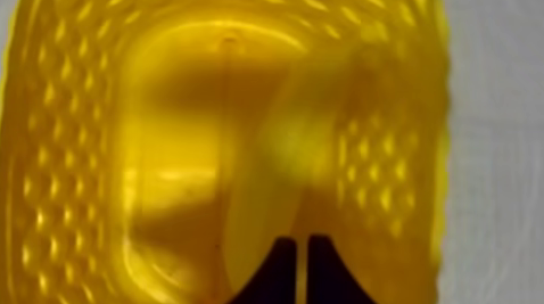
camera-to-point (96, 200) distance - 23 centimetres
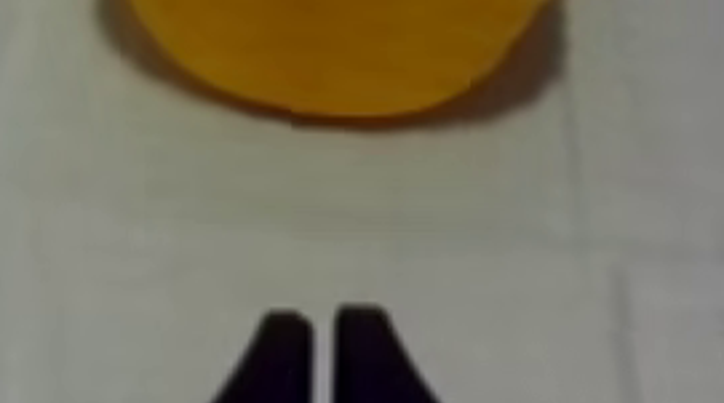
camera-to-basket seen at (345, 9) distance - 31 centimetres
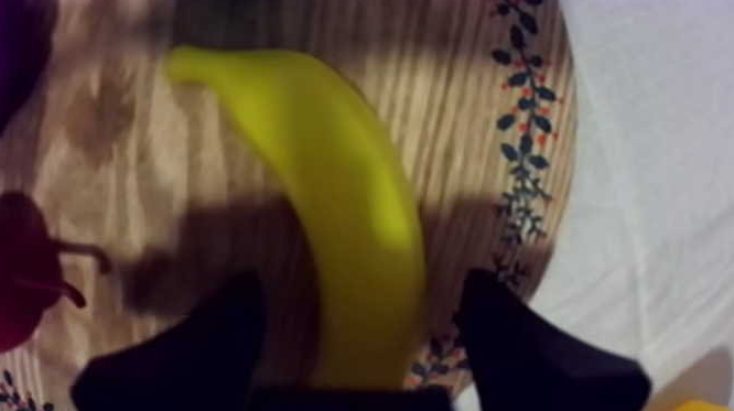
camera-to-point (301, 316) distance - 15 centimetres
